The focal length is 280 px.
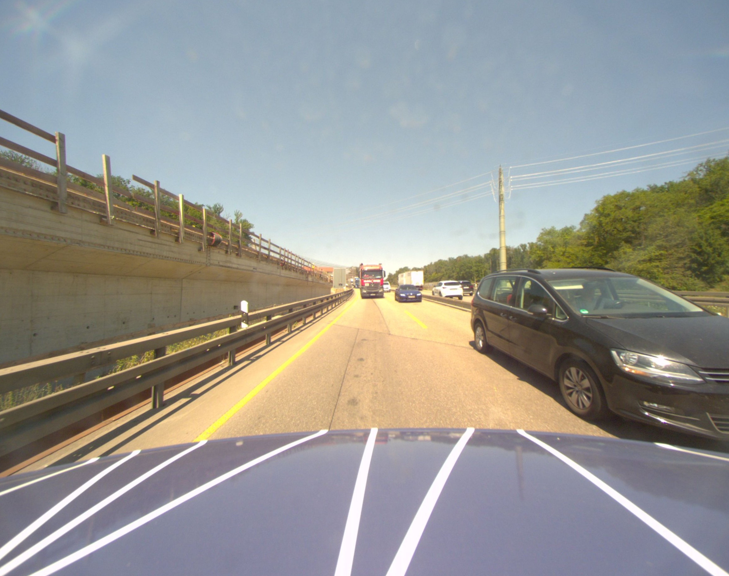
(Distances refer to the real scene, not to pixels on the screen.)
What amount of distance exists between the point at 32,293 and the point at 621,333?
1127 centimetres

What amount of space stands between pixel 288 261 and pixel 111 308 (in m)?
15.2

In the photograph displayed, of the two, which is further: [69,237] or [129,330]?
[129,330]

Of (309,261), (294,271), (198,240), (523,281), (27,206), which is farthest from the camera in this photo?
(309,261)

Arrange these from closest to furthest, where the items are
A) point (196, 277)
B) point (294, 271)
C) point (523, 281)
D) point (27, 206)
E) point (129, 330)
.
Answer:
point (523, 281) < point (27, 206) < point (129, 330) < point (196, 277) < point (294, 271)

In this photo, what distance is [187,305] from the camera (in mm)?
12318

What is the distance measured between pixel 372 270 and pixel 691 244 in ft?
194

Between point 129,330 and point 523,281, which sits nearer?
point 523,281

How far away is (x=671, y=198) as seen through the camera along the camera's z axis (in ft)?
184

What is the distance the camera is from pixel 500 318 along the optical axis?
4579 millimetres

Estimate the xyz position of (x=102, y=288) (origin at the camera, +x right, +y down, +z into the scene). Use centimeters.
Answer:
(-752, 2, 849)

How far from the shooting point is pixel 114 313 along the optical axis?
8.89m

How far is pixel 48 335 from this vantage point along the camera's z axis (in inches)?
280

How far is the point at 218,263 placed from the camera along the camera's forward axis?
12.8m

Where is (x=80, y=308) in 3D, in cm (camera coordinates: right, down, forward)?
(-755, 54, 787)

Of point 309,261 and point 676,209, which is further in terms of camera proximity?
point 676,209

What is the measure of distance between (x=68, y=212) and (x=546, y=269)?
290 feet

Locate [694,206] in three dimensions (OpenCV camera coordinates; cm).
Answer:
(6654, -1644, 5466)

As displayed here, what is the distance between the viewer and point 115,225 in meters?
7.65

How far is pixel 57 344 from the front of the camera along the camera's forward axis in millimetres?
7309

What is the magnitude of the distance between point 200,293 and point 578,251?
271 feet

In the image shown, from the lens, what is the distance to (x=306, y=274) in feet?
105

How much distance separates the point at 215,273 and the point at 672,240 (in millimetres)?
67869
